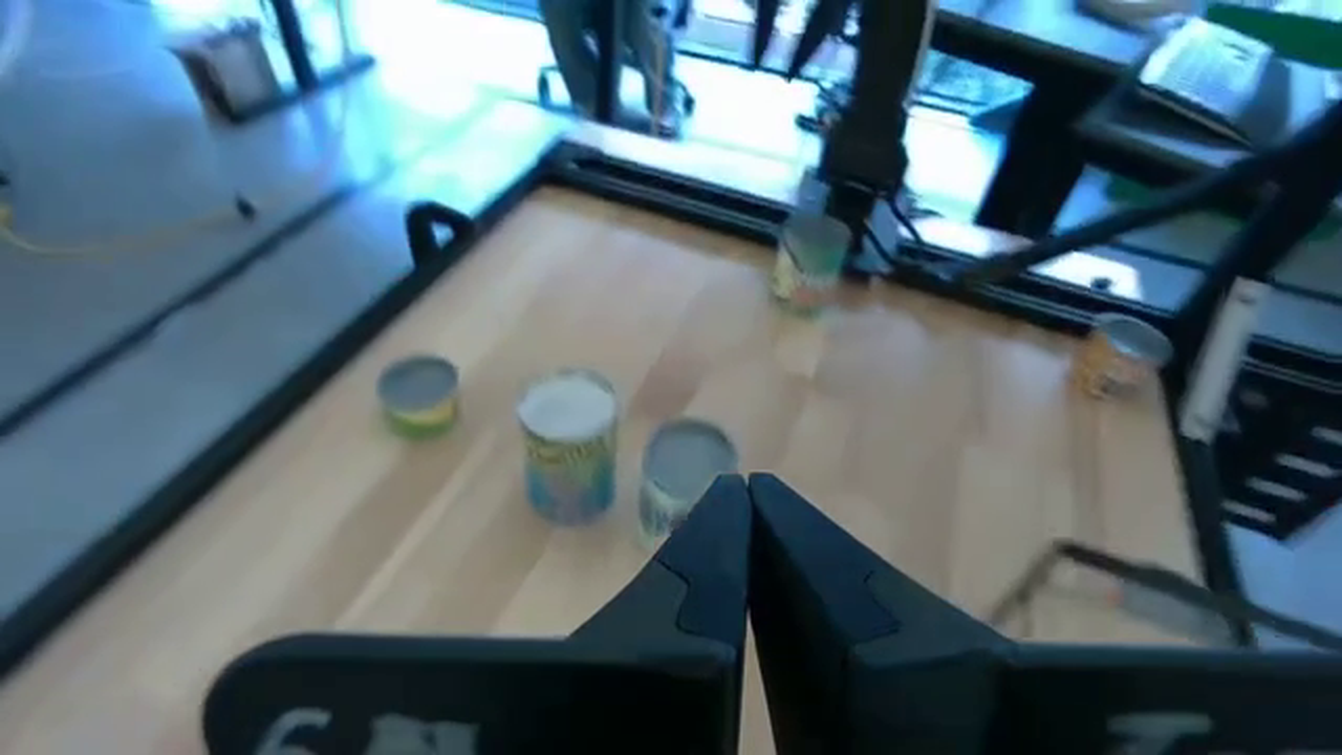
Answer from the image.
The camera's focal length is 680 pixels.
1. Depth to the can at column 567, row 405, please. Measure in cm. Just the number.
46.3
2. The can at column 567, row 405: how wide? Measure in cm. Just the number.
5.9
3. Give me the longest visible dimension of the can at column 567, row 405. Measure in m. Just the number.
0.116
